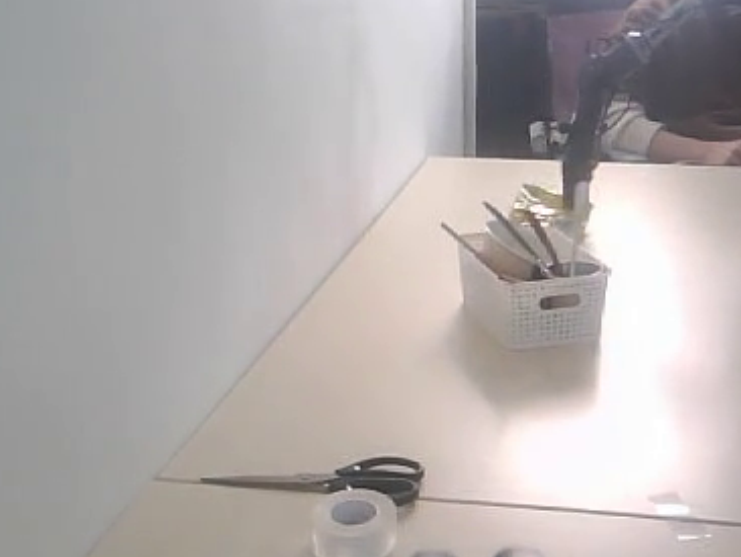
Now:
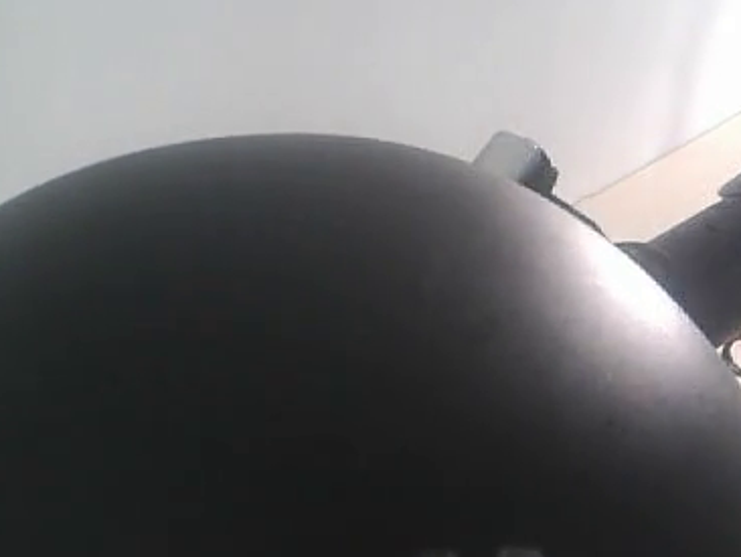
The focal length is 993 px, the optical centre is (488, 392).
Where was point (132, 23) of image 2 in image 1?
out of view
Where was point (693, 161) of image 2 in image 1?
[379, 247]
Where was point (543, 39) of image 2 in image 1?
[216, 167]
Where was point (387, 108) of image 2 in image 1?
[74, 289]
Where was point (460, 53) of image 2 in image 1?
[137, 205]
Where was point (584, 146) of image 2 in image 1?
[279, 264]
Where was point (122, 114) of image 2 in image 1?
out of view
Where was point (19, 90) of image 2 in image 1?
out of view
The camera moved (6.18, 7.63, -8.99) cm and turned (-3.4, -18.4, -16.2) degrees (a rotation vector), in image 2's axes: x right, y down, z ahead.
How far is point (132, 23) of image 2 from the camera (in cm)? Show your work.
Same point in image 1: out of view, so can't triangulate
Depth by eye ≈ 58.2 cm
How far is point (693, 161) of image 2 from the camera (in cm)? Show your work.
Same point in image 1: (379, 247)
Lens distortion: small
Without the rotation = (379, 247) rotated by (3.4, 18.4, 16.2) degrees = (754, 203)
Parallax in x = 754 − 693 = 61 px
Pixels from centre = 754 − 488 = 266 px
Depth = (focal length × move right − pixels from centre × move ahead) / parallax = (993 × 6.18 − 266 × (-8.99)) / 61 = (6136.74 − (-2391.34)) / 61 = 8528.08 / 61 = 139.8 cm
